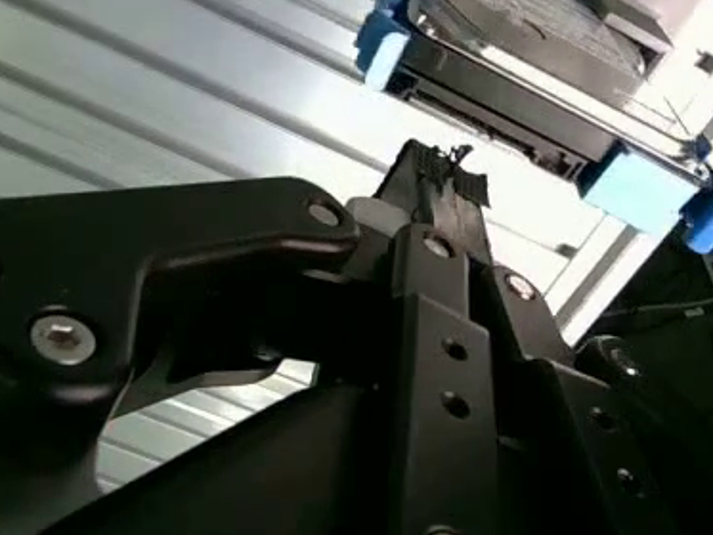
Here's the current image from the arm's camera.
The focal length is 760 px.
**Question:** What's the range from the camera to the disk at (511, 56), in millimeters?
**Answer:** 204 millimeters.

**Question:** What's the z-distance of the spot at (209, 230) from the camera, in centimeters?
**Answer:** 9.8 centimeters.

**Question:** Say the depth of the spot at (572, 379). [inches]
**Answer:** 3.9 inches.

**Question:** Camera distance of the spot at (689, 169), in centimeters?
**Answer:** 21.0 centimeters.

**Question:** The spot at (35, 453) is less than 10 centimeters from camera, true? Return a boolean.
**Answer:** True

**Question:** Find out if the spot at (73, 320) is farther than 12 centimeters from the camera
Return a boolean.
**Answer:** False

